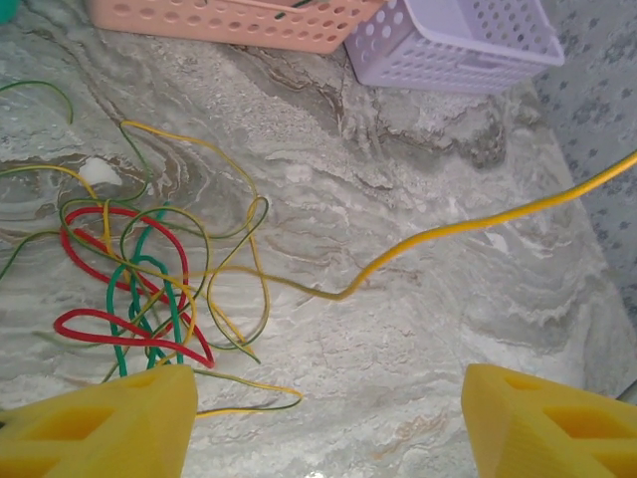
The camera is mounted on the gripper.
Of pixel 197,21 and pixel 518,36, pixel 197,21 is lower.
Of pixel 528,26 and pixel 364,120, pixel 528,26 is higher.
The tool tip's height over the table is 5.8 in.
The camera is 9.1 in above the table.
